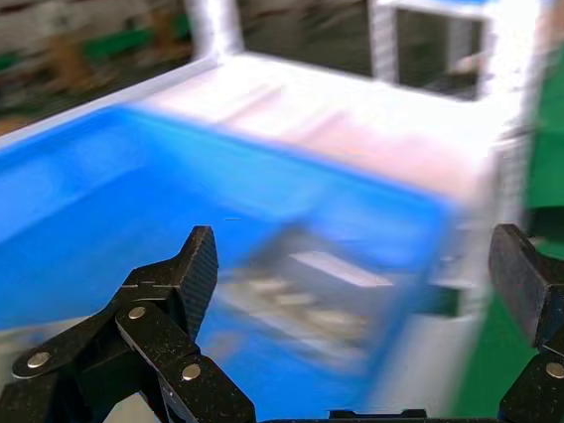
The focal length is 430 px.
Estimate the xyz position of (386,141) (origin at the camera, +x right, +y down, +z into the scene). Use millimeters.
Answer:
(140, -93, 563)

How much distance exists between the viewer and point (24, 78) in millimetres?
3567

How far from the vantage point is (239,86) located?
2.514ft

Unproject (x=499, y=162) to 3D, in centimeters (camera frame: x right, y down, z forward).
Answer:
(26.6, -6.0, 50.4)

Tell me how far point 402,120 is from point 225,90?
0.326m

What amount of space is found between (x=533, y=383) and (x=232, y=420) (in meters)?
0.058

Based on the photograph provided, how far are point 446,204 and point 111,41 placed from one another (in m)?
4.092

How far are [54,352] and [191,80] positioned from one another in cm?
77.9

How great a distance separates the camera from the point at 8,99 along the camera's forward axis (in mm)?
3481

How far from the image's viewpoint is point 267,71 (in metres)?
0.788

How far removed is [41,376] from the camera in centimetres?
9.3

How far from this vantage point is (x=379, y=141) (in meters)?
0.566

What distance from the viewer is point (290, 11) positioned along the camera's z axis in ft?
13.679

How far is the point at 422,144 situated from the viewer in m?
0.547

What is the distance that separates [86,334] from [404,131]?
0.528 m

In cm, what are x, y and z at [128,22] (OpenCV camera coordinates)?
(-131.3, -163.6, 384.0)

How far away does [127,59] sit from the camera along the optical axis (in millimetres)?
3924
